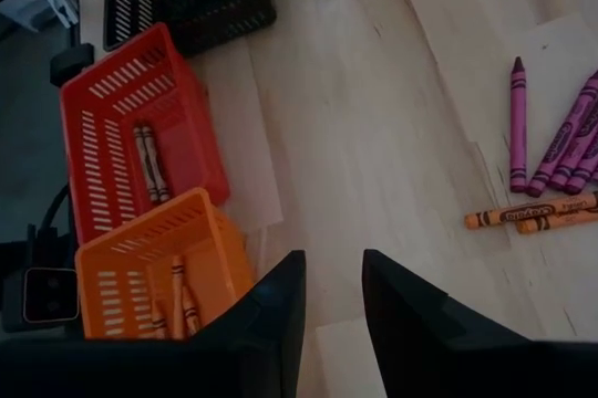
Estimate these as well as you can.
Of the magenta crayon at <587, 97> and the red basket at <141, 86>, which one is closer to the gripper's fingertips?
The magenta crayon.
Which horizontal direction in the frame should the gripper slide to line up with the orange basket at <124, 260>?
Left.
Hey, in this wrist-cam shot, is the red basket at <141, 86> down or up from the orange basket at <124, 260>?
Up.
